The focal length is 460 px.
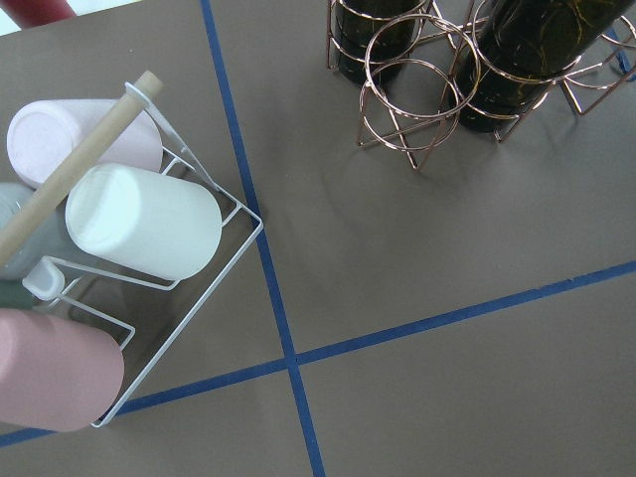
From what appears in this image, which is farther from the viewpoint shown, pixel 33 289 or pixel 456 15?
pixel 456 15

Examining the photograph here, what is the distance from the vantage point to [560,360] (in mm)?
410

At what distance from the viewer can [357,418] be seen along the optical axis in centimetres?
40.1

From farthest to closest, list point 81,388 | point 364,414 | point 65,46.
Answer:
1. point 65,46
2. point 364,414
3. point 81,388

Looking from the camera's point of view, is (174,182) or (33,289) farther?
(174,182)

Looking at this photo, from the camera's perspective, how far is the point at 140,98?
0.907 ft

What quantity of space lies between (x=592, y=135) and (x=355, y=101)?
0.236 meters

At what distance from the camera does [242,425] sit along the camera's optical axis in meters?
0.401

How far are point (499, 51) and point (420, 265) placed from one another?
0.189 m

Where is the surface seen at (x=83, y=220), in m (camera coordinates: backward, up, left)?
(-0.279, 0.013, 0.142)

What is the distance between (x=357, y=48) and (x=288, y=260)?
7.90 inches

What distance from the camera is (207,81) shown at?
470mm

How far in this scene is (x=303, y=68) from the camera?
472 mm

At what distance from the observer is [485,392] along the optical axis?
405 mm

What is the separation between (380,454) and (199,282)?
0.220 m

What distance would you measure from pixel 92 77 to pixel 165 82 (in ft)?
0.248

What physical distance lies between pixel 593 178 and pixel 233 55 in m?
0.378

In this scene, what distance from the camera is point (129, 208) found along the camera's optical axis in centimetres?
27.5

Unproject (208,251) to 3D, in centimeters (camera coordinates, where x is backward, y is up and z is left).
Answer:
(-33.7, -0.8, 8.0)

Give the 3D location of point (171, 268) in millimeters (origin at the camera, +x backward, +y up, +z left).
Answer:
(-323, -19, 103)

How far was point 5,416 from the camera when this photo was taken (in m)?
0.279

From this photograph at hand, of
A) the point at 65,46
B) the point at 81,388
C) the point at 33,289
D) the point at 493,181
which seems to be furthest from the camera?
the point at 65,46

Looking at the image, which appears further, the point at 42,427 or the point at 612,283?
the point at 612,283
